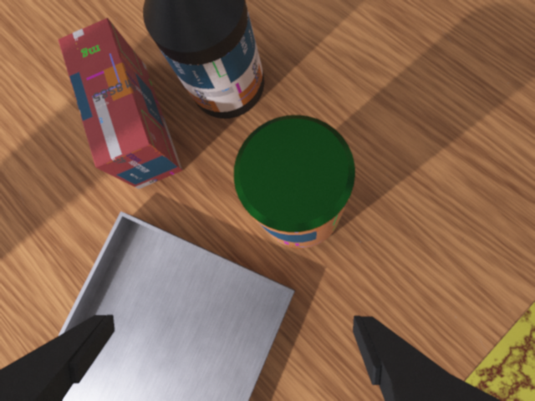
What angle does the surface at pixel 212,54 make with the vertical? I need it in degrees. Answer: 0 deg
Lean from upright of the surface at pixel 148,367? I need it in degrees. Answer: 90 deg
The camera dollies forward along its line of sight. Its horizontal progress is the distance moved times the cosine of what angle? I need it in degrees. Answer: 77 deg
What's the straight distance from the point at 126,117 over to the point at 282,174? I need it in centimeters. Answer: 14 cm
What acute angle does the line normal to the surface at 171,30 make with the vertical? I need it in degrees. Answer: 54 deg
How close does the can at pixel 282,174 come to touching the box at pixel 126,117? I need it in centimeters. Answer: 8 cm
